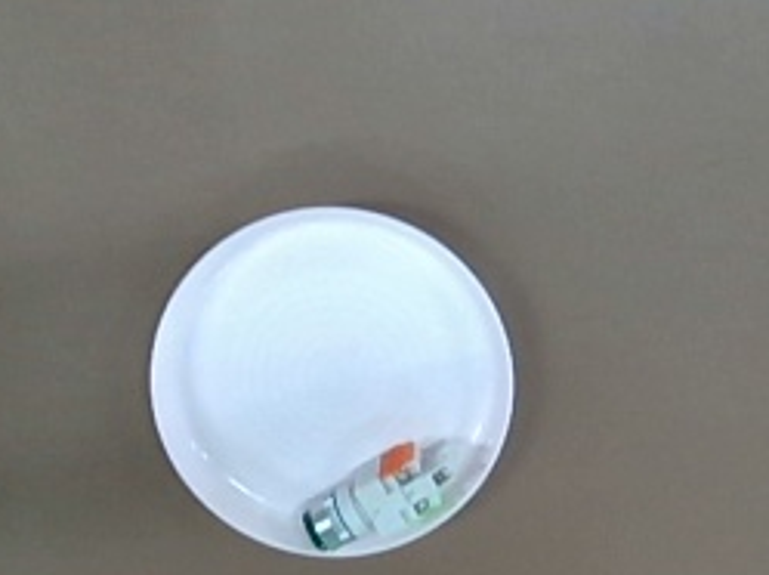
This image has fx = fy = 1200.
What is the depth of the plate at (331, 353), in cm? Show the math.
Real size ≈ 18.3 cm
Opposite edges: (152, 383), (511, 383)
Size in the image = 511 - 152 = 359 px
Distance from the camera = focal length * real size / size in the image = 1200 * 18.3 / 359 = 61.2 cm
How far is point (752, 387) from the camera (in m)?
0.63
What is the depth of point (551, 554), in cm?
64.8
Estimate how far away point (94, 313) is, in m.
0.62
